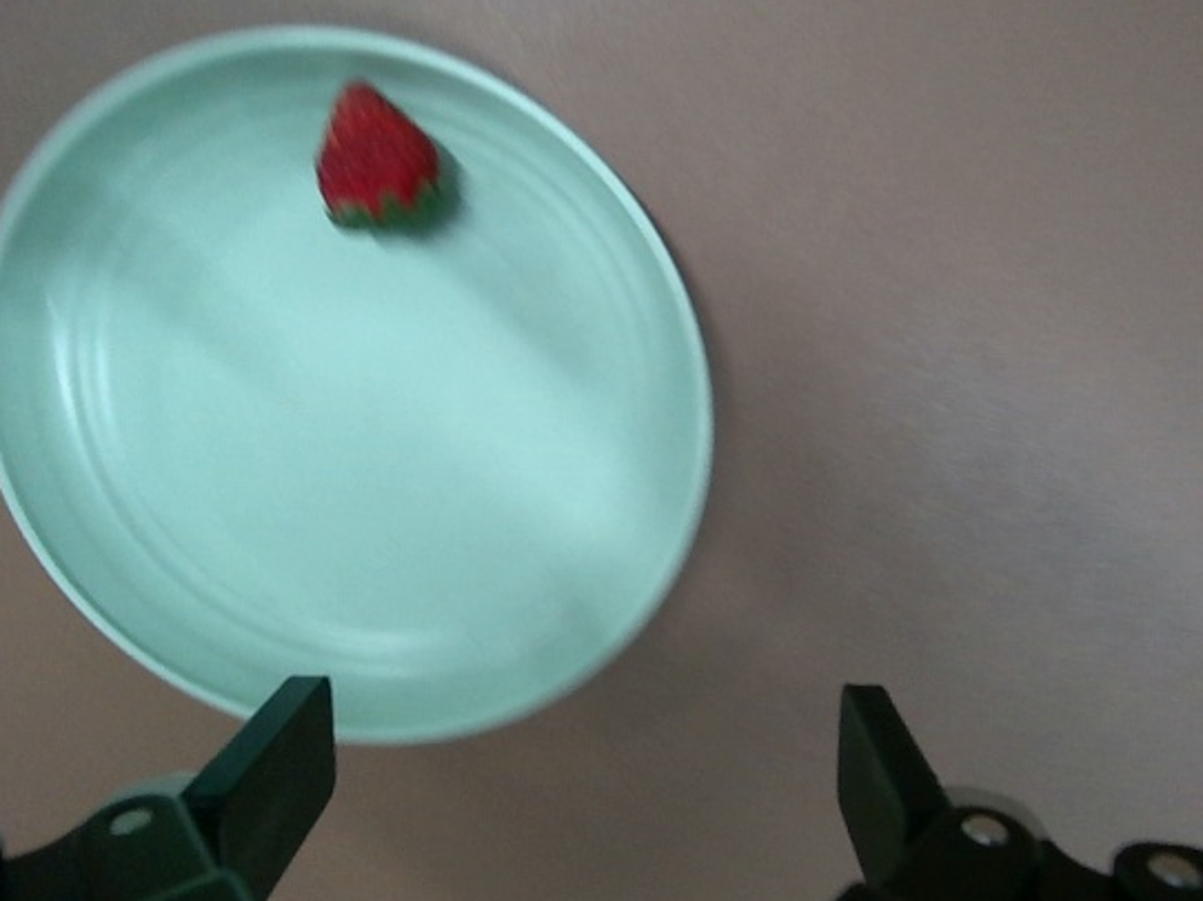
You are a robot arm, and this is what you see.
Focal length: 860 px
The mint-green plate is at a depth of 0.255 m.
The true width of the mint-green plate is 0.198 m.
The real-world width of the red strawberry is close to 0.028 m.
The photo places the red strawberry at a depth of 0.210 m.
